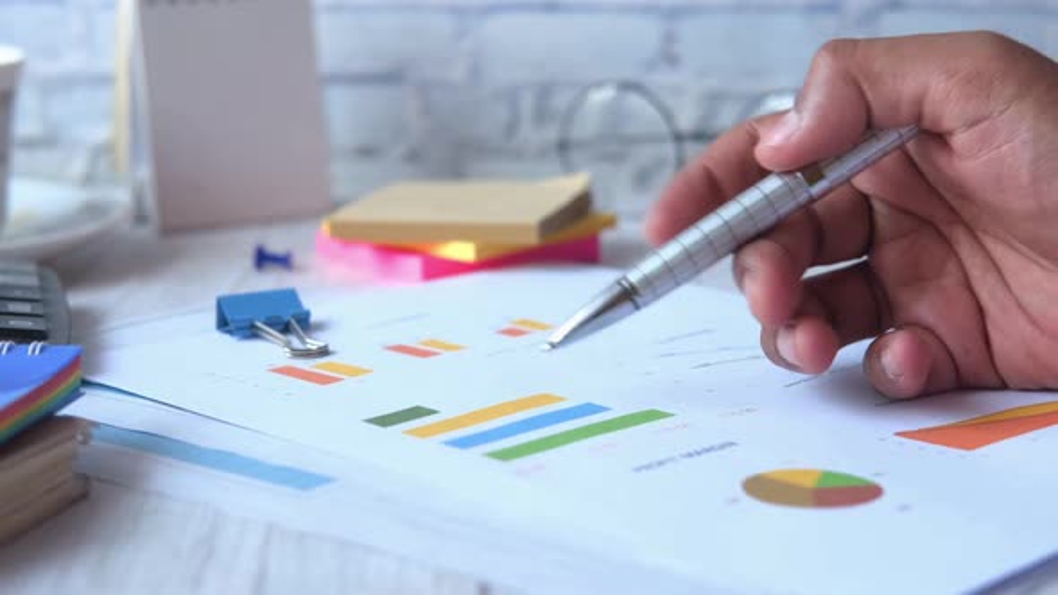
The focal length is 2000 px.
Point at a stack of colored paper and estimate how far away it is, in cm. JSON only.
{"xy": [463, 228], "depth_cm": 68.4}
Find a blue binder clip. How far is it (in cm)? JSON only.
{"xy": [269, 319], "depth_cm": 60.8}
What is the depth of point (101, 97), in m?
0.880
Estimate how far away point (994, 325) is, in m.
0.560
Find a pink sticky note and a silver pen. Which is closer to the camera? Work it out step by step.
Pink sticky note: pixel (442, 266), depth: about 68.3 cm
Silver pen: pixel (725, 233), depth: about 55.8 cm
Comparison: 55.8 < 68.3
Closer to the camera: silver pen
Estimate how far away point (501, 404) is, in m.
0.535
